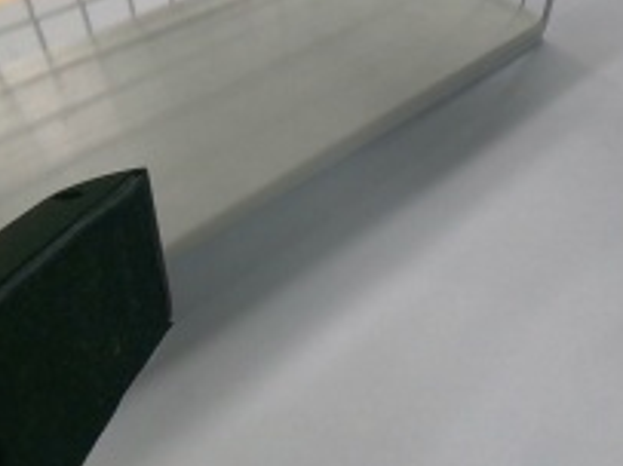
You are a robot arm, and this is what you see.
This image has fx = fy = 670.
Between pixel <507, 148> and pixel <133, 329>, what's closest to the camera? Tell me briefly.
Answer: Pixel <133, 329> sits closer.
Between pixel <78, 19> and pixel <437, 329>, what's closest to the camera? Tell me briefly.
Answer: Pixel <437, 329> sits closer.
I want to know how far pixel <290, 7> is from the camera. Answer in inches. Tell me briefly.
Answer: Pixel <290, 7> sits about 15.7 inches away.
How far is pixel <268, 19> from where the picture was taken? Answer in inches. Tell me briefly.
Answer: Pixel <268, 19> sits about 15.4 inches away.
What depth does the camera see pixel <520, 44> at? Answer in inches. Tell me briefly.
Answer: It's about 15.1 inches away.
